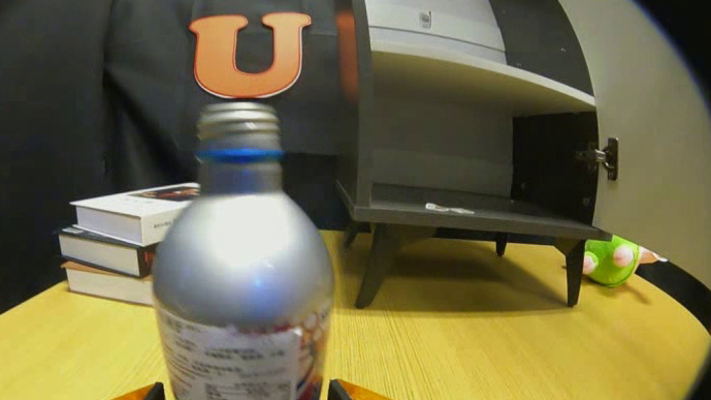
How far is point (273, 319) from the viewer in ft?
0.269

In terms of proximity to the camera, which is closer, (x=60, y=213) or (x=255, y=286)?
(x=255, y=286)

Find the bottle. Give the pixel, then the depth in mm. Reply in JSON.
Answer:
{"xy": [245, 304], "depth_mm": 79}

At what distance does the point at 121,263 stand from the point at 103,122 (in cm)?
56.1

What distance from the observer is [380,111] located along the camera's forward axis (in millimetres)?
574

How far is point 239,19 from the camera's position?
723 mm

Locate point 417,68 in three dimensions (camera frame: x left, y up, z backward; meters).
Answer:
(-0.086, 0.182, -0.376)

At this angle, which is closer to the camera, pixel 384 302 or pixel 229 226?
pixel 229 226

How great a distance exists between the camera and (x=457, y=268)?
553 mm

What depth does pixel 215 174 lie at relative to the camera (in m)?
0.094

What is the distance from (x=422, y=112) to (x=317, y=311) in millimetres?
553

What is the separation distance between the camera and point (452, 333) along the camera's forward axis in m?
0.332

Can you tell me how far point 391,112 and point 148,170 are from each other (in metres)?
0.602

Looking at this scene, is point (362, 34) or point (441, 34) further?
point (441, 34)

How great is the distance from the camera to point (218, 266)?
0.082 meters

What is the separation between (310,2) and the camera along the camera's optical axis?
0.755 metres

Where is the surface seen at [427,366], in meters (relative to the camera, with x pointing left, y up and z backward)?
(-0.077, -0.165, -0.265)

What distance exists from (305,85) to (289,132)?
0.141 metres
